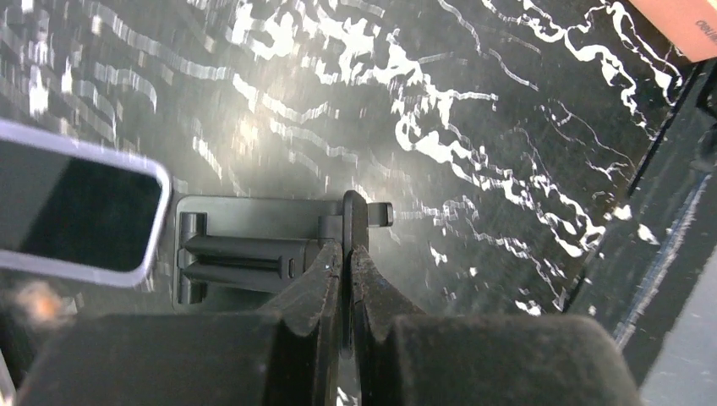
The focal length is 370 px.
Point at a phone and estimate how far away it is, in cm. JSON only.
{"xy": [85, 192], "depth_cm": 21.6}
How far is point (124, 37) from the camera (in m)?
0.224
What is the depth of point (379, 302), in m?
0.084
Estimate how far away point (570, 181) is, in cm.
31.4
